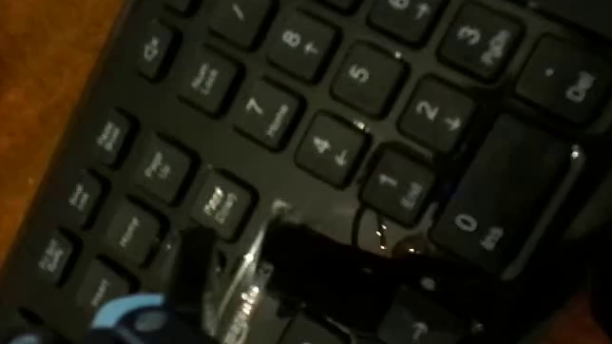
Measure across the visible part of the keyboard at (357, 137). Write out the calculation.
Actual size ≈ 13.4 cm
Endpoints: (115, 26), (591, 244)
Size in the image = √((591 − 115)² + (244 − 26)²) = 524 px
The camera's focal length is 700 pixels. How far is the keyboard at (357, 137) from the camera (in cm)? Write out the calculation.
Depth = focal length × actual size / size in the image = 700 × 13.4 / 524 = 17.9 cm
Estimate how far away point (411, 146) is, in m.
0.163
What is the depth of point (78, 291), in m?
0.198
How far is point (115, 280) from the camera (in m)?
0.192
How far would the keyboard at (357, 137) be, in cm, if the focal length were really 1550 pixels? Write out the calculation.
Depth = focal length × actual size / size in the image = 1550 × 13.4 / 524 = 39.6 cm
